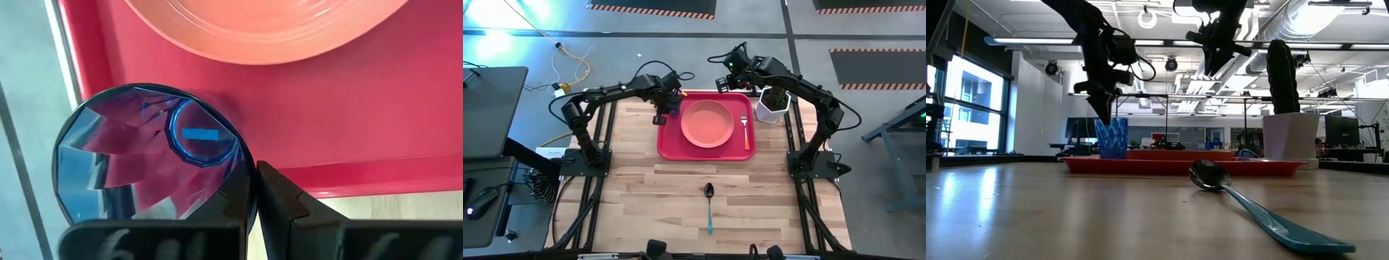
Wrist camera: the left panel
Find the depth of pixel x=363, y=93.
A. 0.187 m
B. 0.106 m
A. 0.187 m
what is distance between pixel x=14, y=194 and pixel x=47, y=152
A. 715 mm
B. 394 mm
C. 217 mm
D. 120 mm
B. 394 mm
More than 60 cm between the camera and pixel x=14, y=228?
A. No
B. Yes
B. Yes
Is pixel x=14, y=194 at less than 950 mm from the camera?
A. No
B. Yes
A. No
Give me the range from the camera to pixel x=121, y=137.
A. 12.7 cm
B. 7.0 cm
A. 12.7 cm
